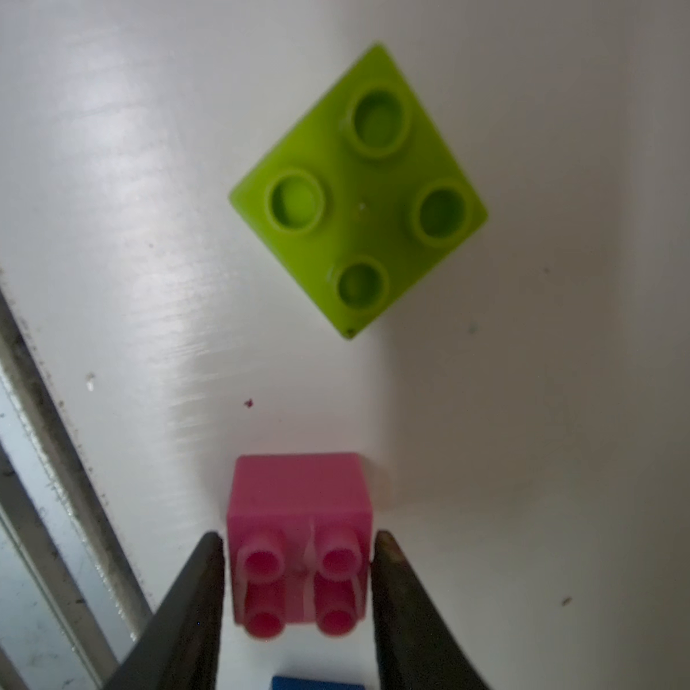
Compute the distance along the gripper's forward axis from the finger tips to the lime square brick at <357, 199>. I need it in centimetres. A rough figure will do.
About 1 cm, forward only.
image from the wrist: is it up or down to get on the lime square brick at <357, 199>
Should be up.
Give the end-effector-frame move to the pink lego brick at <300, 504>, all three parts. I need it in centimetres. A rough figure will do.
The fingertips need to go 0 cm right, 2 cm up and 0 cm back.
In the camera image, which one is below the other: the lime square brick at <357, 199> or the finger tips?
The finger tips appear below the lime square brick at <357, 199> in the camera image.
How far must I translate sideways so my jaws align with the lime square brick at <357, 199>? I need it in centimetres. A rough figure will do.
For the lime square brick at <357, 199>: 1 cm right.
